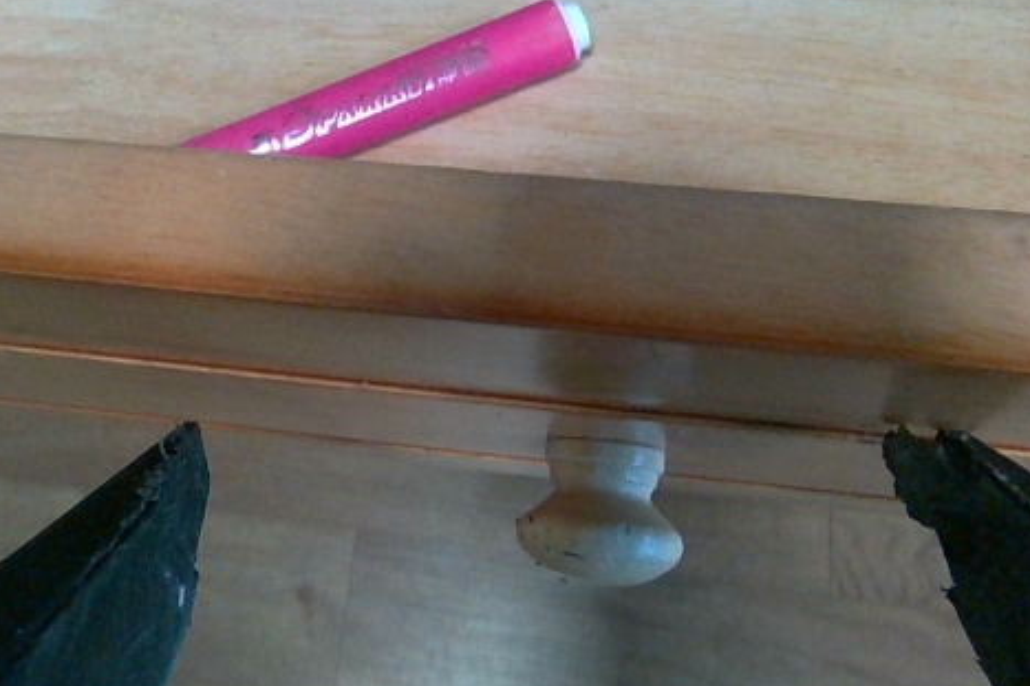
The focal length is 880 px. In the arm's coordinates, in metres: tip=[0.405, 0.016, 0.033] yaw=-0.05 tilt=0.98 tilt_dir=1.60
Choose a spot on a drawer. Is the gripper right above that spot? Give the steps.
Drawer: at (433, 248)
Going straight down, the gripper lands at: (546, 443)
Gap right in the picture: about -0.010 m
Gap up in the picture: about 0.011 m
Picture right, in the arm's axes = (cos(yaw), sin(yaw)) = (cos(-0.05), sin(-0.05)) = (0.999, -0.050)
Picture up, in the arm's axes = (-sin(yaw), cos(yaw)) = (0.050, 0.999)
Move = gap right * picture right + gap up * picture up = -0.010 * (0.999, -0.050) + 0.011 * (0.050, 0.999) = (-0.009, 0.011) m
Goal = tip + move = (0.405, 0.016) + (-0.009, 0.011) = (0.396, 0.027) m
Length of the move = sqrt((-0.009)^2 + 0.011^2) = 0.014 m
Lined up (within 0.02 m)? 0.014 < 0.02, so yes
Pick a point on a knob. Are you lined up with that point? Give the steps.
Knob: at (598, 515)
Going straight down, the gripper lands at: (546, 443)
Gap right in the picture: about 0.006 m
Gap up in the picture: about -0.004 m
Picture right, in the arm's axes = (cos(yaw), sin(yaw)) = (cos(-0.05), sin(-0.05)) = (0.999, -0.050)
Picture up, in the arm's axes = (-sin(yaw), cos(yaw)) = (0.050, 0.999)
Move = gap right * picture right + gap up * picture up = 0.006 * (0.999, -0.050) + (-0.004) * (0.050, 0.999) = (0.006, -0.004) m
Goal = tip + move = (0.405, 0.016) + (0.006, -0.004) = (0.411, 0.012) m
Length of the move = sqrt(0.006^2 + (-0.004)^2) = 0.007 m
Lined up (within 0.02 m)? 0.007 < 0.02, so yes
